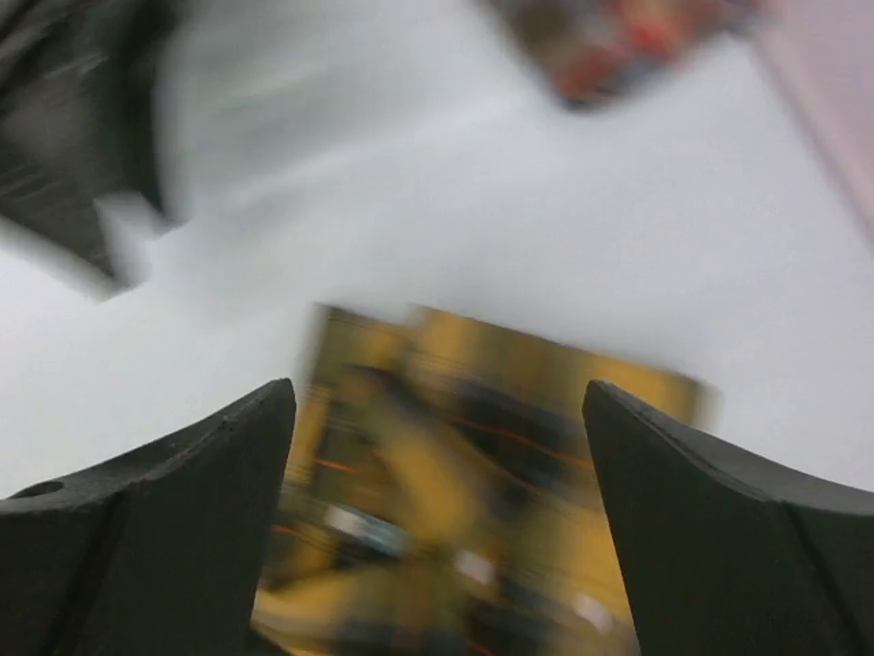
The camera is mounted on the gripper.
Give the straight-line distance between the white care label at pixel <590, 608> and the tool tip. I need it in cm. Digits only.
22.9
